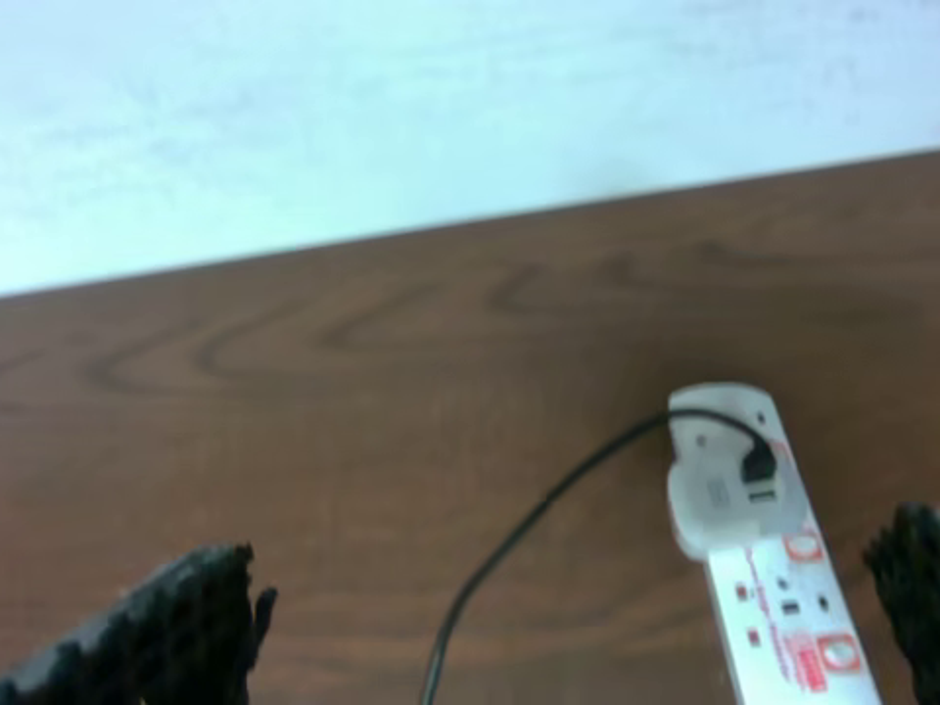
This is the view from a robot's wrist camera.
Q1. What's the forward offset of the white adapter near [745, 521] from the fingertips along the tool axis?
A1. 18.8cm.

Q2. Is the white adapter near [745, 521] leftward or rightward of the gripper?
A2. Right.

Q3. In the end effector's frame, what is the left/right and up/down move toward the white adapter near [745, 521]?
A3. Right by 10.4cm, then down by 14.4cm.

